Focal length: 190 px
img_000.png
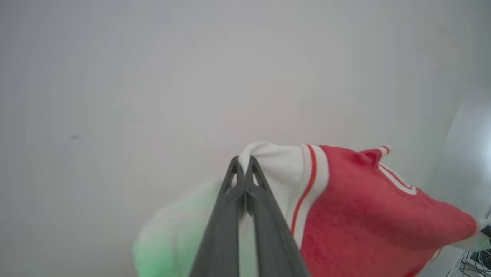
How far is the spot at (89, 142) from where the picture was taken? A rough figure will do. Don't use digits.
Twenty-three centimetres
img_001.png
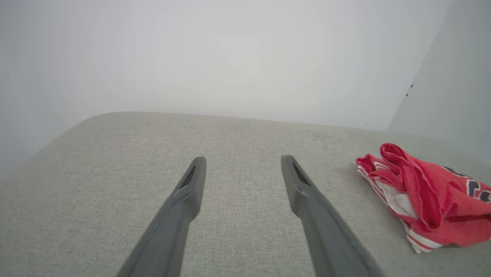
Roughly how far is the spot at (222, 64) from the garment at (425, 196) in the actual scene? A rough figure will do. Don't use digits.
Fifty-six centimetres
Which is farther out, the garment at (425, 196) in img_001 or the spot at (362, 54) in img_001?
The spot at (362, 54) in img_001
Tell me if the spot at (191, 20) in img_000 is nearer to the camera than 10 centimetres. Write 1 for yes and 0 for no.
0
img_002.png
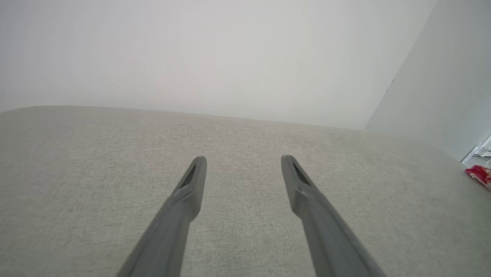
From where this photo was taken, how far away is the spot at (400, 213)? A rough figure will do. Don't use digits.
Twenty-five centimetres
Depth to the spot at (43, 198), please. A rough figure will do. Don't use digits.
Eighteen centimetres
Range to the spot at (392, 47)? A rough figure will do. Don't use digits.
Fifty-nine centimetres
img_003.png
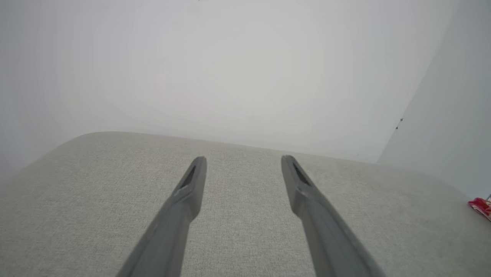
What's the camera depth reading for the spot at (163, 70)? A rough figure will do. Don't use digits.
Fifty-seven centimetres
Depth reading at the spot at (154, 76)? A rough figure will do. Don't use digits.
Fifty-seven centimetres
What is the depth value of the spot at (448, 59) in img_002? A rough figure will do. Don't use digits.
Sixty-five centimetres
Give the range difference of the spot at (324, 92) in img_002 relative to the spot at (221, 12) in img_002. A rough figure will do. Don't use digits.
Eighteen centimetres
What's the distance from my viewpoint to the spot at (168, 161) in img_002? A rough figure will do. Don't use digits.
Twenty-six centimetres
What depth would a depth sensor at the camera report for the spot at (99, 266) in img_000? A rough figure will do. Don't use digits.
Twenty-six centimetres
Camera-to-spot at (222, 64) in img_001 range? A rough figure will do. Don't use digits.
Sixty centimetres
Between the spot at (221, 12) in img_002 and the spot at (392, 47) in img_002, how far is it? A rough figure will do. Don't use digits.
Fifty-five centimetres
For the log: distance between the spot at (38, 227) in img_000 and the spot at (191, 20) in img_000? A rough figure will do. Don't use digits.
Thirty-three centimetres
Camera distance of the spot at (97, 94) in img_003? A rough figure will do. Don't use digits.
Fifty-seven centimetres
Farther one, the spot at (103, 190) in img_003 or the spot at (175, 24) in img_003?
The spot at (175, 24) in img_003
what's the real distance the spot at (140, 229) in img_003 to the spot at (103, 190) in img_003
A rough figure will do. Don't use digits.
Ten centimetres
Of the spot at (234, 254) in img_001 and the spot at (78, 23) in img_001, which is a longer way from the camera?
The spot at (78, 23) in img_001
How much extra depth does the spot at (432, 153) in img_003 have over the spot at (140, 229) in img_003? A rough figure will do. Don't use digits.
Fifty-eight centimetres
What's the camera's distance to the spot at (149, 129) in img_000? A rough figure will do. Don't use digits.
Twenty-four centimetres
